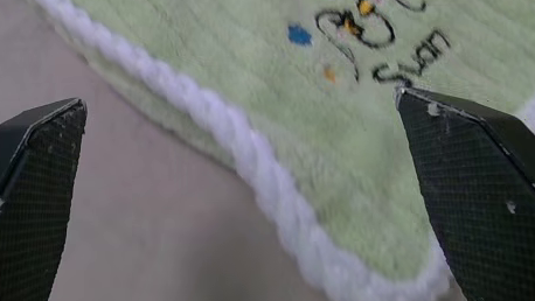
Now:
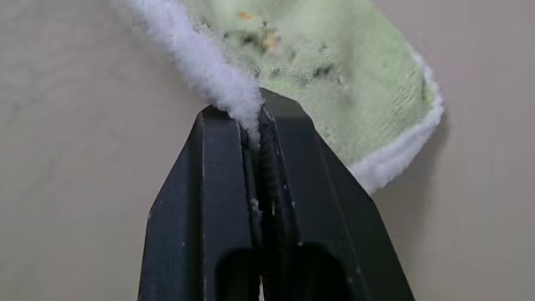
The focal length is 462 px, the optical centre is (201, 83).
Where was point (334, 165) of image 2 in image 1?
on the gripper
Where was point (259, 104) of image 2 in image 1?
moved
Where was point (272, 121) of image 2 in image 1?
on the gripper
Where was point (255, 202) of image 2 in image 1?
on the gripper
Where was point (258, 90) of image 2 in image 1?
moved
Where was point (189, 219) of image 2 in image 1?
on the gripper
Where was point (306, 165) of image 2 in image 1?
on the gripper
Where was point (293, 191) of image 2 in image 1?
on the gripper
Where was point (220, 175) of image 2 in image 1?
on the gripper
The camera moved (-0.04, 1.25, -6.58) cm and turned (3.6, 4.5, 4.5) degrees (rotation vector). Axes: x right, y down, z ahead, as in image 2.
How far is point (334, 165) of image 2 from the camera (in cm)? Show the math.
In image 1: it moves with the camera, so can't triangulate
Depth by eye ~ 7.0 cm
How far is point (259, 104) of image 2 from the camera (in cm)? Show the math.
In image 1: it moved, so can't triangulate
Depth by eye ~ 8.3 cm
